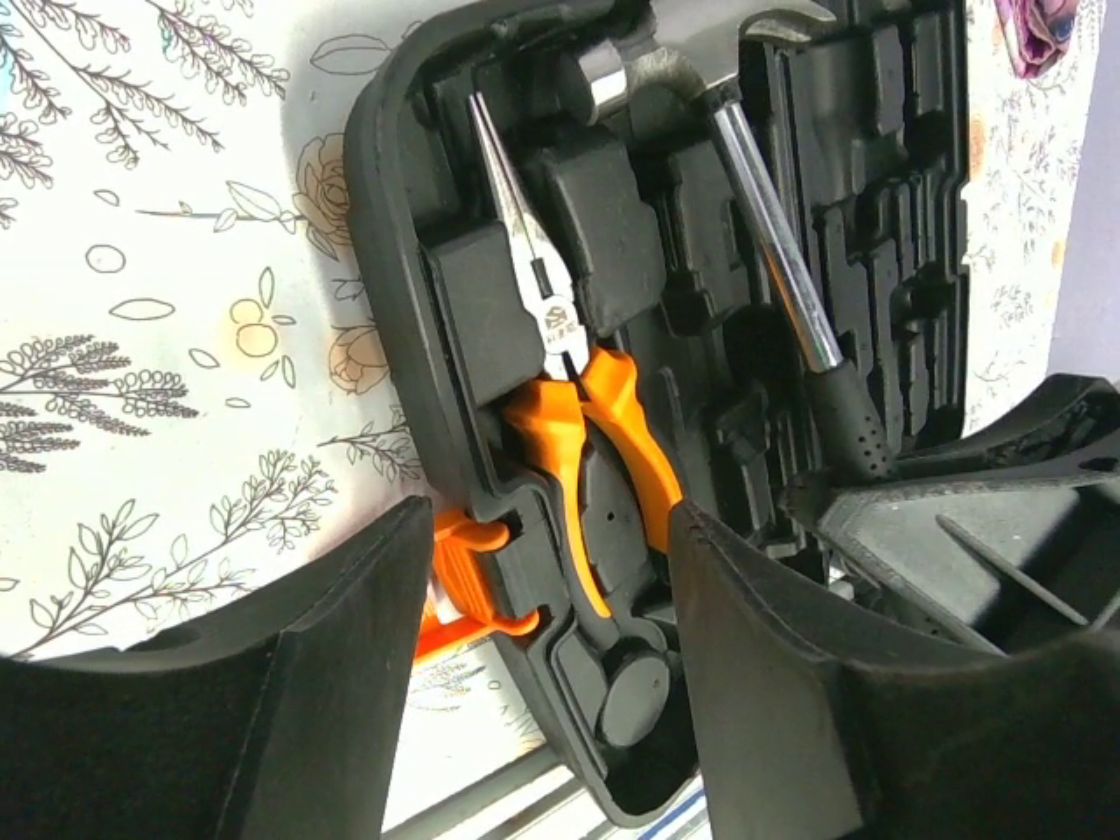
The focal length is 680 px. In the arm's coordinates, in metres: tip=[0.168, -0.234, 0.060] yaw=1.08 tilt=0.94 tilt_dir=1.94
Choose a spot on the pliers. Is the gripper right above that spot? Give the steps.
Pliers: at (585, 384)
Where the gripper would land: (482, 489)
Offset right in the image ≈ 0.037 m
Offset up in the image ≈ 0.022 m
Image right, in the arm's axes = (cos(yaw), sin(yaw)) = (cos(1.08), sin(1.08)) = (0.471, 0.882)
Image up, in the arm's axes = (-sin(yaw), cos(yaw)) = (-0.882, 0.471)
Move = offset right × image right + offset up × image up = 0.037 × (0.471, 0.882) + 0.022 × (-0.882, 0.471) = (-0.002, 0.043) m
Goal = tip + move = (0.168, -0.234) + (-0.002, 0.043) = (0.166, -0.191) m
Length of the move = √((-0.002)² + 0.043²) = 0.043 m
Lined up (within 0.02 m)? 0.043 ≥ 0.02, so no
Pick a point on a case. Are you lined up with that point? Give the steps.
Case: at (858, 114)
Where the gripper would land: (482, 489)
Offset right in the image ≈ 0.148 m
Offset up in the image ≈ 0.106 m
Image right, in the arm's axes = (cos(yaw), sin(yaw)) = (cos(1.08), sin(1.08)) = (0.471, 0.882)
Image up, in the arm's axes = (-sin(yaw), cos(yaw)) = (-0.882, 0.471)
Move = offset right × image right + offset up × image up = 0.148 × (0.471, 0.882) + 0.106 × (-0.882, 0.471) = (-0.024, 0.180) m
Goal = tip + move = (0.168, -0.234) + (-0.024, 0.180) = (0.144, -0.054) m
Length of the move = √((-0.024)² + 0.180²) = 0.182 m
Lined up (within 0.02 m)? 0.182 ≥ 0.02, so no
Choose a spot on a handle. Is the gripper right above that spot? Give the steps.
Handle: at (546, 412)
Where the gripper would land: (482, 489)
Offset right in the image ≈ 0.021 m
Offset up in the image ≈ 0.016 m
Image right, in the arm's axes = (cos(yaw), sin(yaw)) = (cos(1.08), sin(1.08)) = (0.471, 0.882)
Image up, in the arm's axes = (-sin(yaw), cos(yaw)) = (-0.882, 0.471)
Move = offset right × image right + offset up × image up = 0.021 × (0.471, 0.882) + 0.016 × (-0.882, 0.471) = (-0.004, 0.026) m
Goal = tip + move = (0.168, -0.234) + (-0.004, 0.026) = (0.164, -0.208) m
Length of the move = √((-0.004)² + 0.026²) = 0.026 m
Lined up (within 0.02 m)? 0.026 ≥ 0.02, so no
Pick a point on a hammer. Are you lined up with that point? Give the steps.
Hammer: at (686, 65)
Where the gripper would land: (482, 489)
Offset right in the image ≈ 0.063 m
Offset up in the image ≈ 0.106 m
Image right, in the arm's axes = (cos(yaw), sin(yaw)) = (cos(1.08), sin(1.08)) = (0.471, 0.882)
Image up, in the arm's axes = (-sin(yaw), cos(yaw)) = (-0.882, 0.471)
Move = offset right × image right + offset up × image up = 0.063 × (0.471, 0.882) + 0.106 × (-0.882, 0.471) = (-0.064, 0.105) m
Goal = tip + move = (0.168, -0.234) + (-0.064, 0.105) = (0.104, -0.129) m
Length of the move = √((-0.064)² + 0.105²) = 0.123 m
Lined up (within 0.02 m)? 0.123 ≥ 0.02, so no
